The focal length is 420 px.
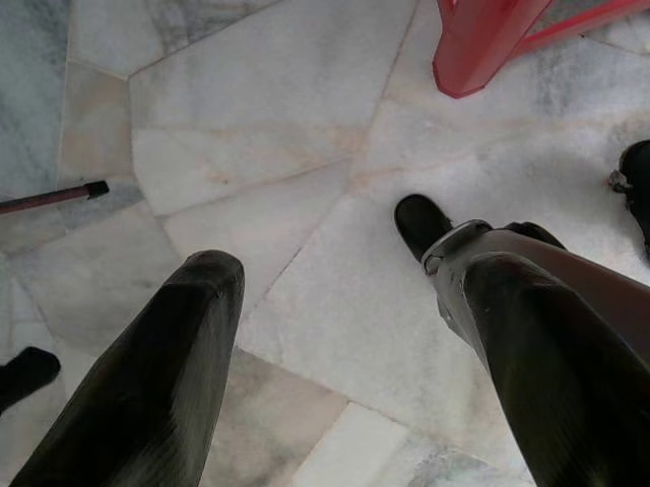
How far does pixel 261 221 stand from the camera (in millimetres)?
669

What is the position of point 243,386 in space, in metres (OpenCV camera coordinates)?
(-0.153, 0.251, 0.710)

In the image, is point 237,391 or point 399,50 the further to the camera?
point 237,391

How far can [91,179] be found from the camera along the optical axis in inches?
27.63

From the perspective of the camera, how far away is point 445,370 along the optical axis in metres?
0.656

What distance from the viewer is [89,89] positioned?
0.679 metres

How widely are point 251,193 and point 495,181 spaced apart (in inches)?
14.91

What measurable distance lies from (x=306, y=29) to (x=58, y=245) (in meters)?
0.570

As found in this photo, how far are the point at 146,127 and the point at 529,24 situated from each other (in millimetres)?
571

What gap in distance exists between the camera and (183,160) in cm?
67.3

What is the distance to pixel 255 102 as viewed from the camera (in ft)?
2.114

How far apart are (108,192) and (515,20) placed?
65.3cm

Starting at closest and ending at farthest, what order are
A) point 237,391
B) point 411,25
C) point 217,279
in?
1. point 217,279
2. point 411,25
3. point 237,391

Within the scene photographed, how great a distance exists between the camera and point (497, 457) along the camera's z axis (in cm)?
66.4

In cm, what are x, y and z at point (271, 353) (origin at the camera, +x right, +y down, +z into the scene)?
(-10.1, 18.9, 69.5)

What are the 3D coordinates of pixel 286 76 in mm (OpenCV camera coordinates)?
(-69, -257, 633)

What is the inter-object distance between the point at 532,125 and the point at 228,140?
464 millimetres

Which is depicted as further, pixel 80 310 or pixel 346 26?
pixel 80 310

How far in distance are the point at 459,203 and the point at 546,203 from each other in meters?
0.126

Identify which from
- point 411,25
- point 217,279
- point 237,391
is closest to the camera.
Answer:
point 217,279

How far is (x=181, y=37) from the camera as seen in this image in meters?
0.645

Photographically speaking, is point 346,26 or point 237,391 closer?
point 346,26

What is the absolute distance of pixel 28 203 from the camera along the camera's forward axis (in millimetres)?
608
